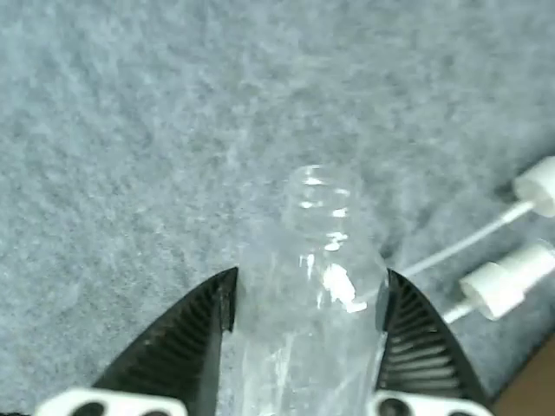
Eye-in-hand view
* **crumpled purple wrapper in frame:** NO
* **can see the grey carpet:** YES
